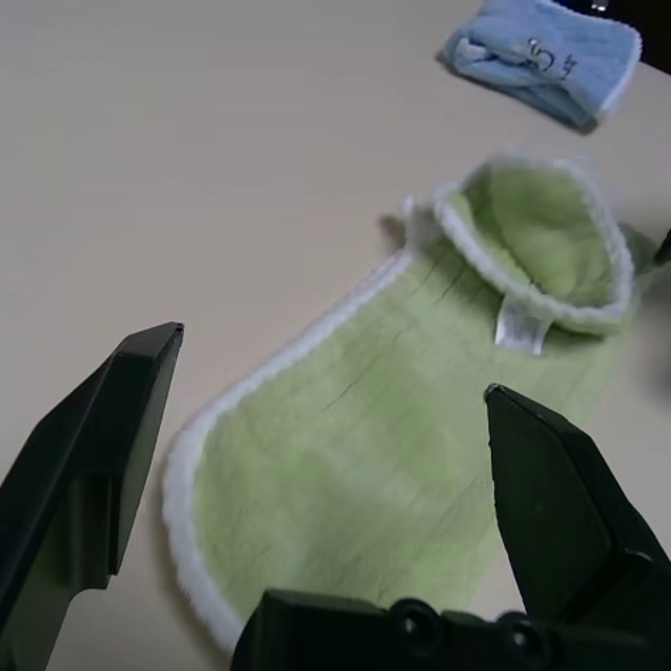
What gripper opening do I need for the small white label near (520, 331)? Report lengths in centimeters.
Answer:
2.4 cm
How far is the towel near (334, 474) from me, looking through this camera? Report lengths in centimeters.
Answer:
21.3 cm
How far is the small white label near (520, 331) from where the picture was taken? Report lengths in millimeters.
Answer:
275 mm
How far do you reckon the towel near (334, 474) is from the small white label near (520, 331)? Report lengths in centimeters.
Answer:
12.6 cm
